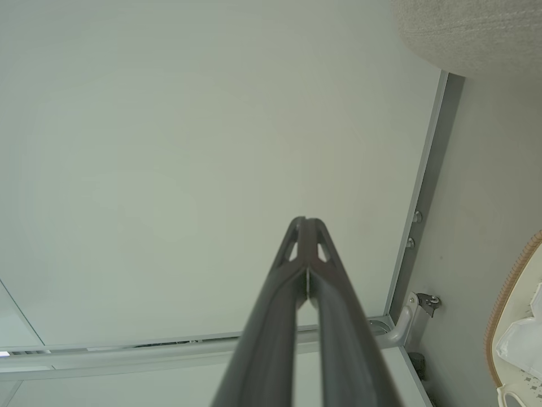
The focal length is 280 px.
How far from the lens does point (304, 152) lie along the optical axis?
69.9cm

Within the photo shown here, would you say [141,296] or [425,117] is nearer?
[425,117]

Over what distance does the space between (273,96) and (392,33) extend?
11.13 inches

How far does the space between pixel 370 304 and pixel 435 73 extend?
0.74m

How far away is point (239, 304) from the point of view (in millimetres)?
915

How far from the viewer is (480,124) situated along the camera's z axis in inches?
24.43

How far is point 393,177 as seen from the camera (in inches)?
28.58

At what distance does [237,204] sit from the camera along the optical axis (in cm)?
76.0

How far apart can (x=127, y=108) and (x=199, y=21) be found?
0.789ft

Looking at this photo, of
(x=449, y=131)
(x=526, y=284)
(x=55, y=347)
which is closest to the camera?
(x=526, y=284)

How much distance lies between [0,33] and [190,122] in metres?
0.39

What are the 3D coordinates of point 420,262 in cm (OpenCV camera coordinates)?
(50.8, 19.8, 87.9)

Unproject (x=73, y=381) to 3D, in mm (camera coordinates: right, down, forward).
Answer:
(-600, 537, 828)

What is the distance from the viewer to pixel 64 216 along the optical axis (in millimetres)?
754

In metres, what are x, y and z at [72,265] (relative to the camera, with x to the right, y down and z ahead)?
(-0.574, 0.182, 0.833)

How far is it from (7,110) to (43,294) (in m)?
0.56

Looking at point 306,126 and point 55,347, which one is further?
point 55,347

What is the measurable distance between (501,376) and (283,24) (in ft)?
2.48

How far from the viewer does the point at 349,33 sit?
58.4 cm

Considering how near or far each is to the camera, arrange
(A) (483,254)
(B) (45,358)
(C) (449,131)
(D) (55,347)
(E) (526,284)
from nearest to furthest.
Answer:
(E) (526,284)
(A) (483,254)
(C) (449,131)
(B) (45,358)
(D) (55,347)

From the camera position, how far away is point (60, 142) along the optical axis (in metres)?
0.67

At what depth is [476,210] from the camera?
628mm

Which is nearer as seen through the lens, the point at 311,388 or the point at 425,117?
the point at 425,117
